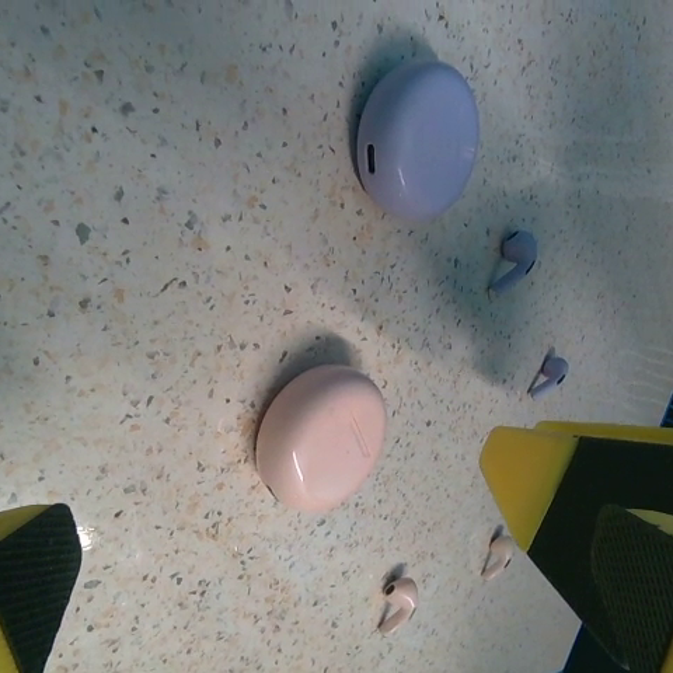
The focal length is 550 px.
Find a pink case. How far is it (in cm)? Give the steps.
Position in the image: (321, 436)
Edge pixels: (269, 489), (374, 384)
Apparent size = √((374 − 269)² + (489 − 384)²) = 148 px
True size ≈ 4.7 cm
Distance = focal length × true size ÷ apparent size = 550 × 4.7 ÷ 148 = 17.5 cm
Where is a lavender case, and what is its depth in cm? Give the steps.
Position in the image: (417, 136)
Edge pixels: (417, 60), (417, 222)
Apparent size = 222 − 60 = 162 px
True size ≈ 4.8 cm
Distance = focal length × true size ÷ apparent size = 550 × 4.8 ÷ 162 = 16.3 cm
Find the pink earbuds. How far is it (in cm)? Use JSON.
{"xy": [400, 603], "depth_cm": 26.3}
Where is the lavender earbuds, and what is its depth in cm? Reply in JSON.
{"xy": [515, 258], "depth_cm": 25.5}
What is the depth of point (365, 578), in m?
0.248
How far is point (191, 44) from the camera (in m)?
0.125
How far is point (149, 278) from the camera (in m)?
0.133
